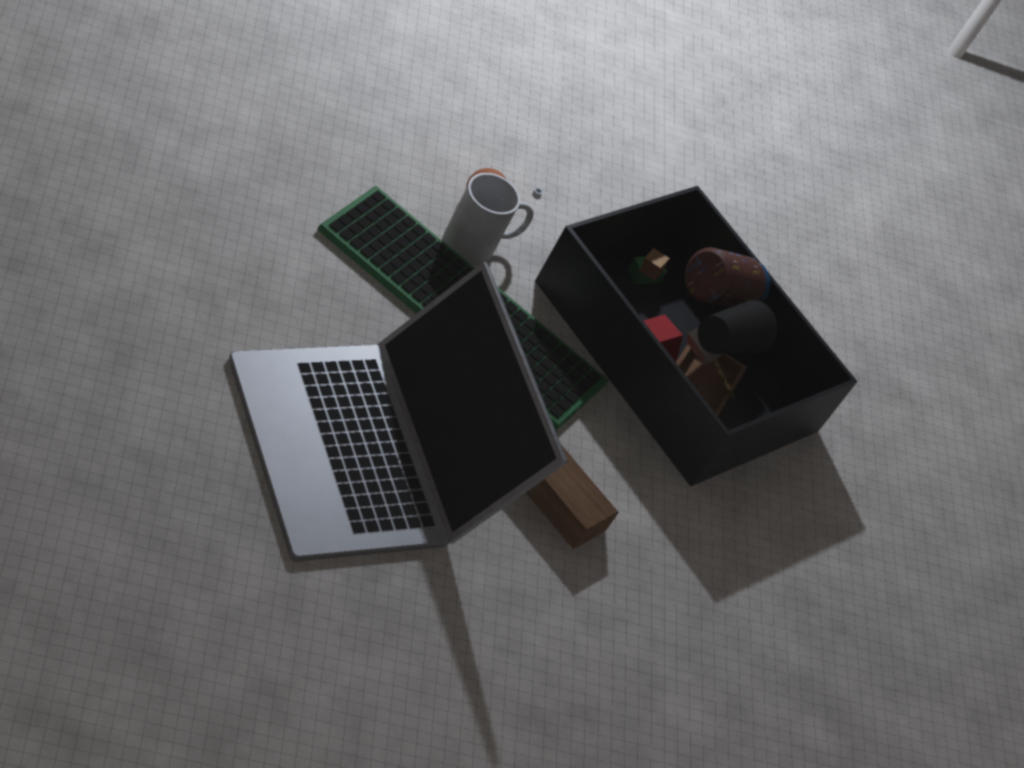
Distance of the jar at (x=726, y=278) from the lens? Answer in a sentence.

The picture puts the jar at (x=726, y=278) at a depth of 2.80 m.

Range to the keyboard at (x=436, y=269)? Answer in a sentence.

The camera sees the keyboard at (x=436, y=269) at a depth of 2.82 m.

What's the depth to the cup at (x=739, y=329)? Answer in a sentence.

The estimated depth of the cup at (x=739, y=329) from the camera is 2.76 m.

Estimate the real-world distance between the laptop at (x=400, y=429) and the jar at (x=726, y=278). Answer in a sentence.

Between the laptop at (x=400, y=429) and the jar at (x=726, y=278), the distance is 0.51 m.

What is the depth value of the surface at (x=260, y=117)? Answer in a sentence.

Measured from the camera, the surface at (x=260, y=117) is 2.90 m away.

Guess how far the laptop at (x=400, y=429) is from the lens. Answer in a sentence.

The camera is separated from the laptop at (x=400, y=429) by 2.63 m.

